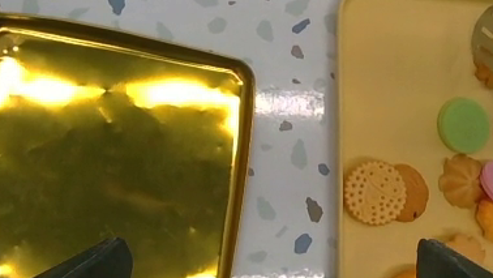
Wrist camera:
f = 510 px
The axial distance from the jaws to the shiny gold tray at (91, 133) is 15.2 centimetres.
The axial distance from the jaws to the yellow tray at (404, 61) is 24.4 centimetres.
The lateral move that lines the hand up with the shiny gold tray at (91, 133) is 12.4 centimetres to the left.
For the fingers to line up with the yellow tray at (404, 61), the hand should shift 9.3 centimetres to the right.
